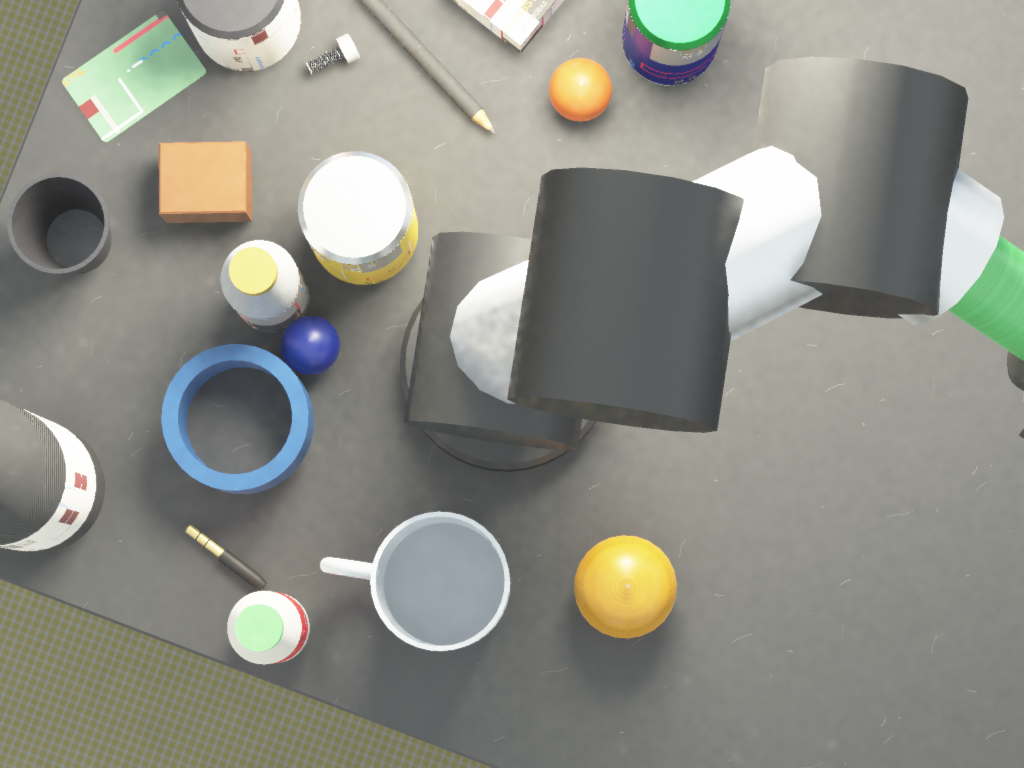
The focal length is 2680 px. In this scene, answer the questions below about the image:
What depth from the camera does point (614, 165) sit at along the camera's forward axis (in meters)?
1.840

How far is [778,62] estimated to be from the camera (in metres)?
1.408

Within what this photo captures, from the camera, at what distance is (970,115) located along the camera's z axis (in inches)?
72.51

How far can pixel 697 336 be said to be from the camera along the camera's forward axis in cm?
134.0

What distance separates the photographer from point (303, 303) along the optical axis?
1800 millimetres

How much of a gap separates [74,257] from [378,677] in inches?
13.93

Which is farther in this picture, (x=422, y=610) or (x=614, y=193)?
(x=422, y=610)

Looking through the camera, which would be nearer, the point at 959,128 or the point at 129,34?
the point at 959,128

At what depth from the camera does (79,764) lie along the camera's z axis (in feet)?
7.933

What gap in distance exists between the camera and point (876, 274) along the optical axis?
1367 millimetres

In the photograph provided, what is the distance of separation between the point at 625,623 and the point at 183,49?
49.9 cm

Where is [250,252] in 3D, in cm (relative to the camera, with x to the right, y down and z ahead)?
(-16.6, -8.3, 169.8)

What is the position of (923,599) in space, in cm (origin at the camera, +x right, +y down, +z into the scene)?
(27.8, 14.6, 181.2)

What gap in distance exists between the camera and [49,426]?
1678 mm

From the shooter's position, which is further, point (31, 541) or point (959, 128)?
point (31, 541)

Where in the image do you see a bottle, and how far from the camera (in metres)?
[268, 627], 1.700 metres

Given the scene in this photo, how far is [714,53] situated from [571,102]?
103 mm

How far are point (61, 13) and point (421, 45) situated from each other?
74.4 cm

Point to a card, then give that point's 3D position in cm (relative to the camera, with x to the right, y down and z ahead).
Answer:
[134, 76], at (-26.0, -21.2, 184.6)
